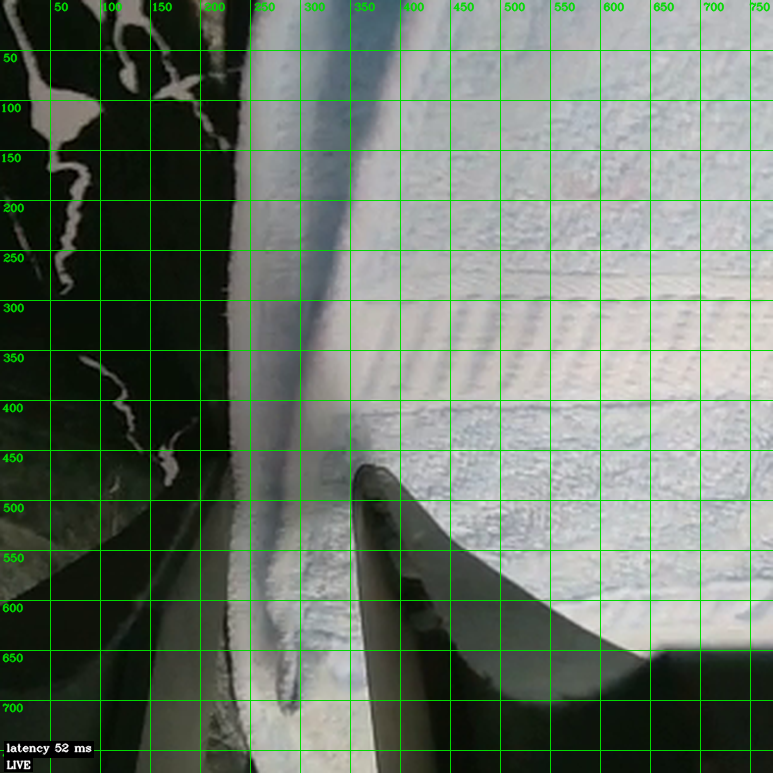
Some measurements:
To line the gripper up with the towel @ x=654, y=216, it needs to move 6 centimetres right.
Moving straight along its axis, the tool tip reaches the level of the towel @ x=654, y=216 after 3 centimetres.
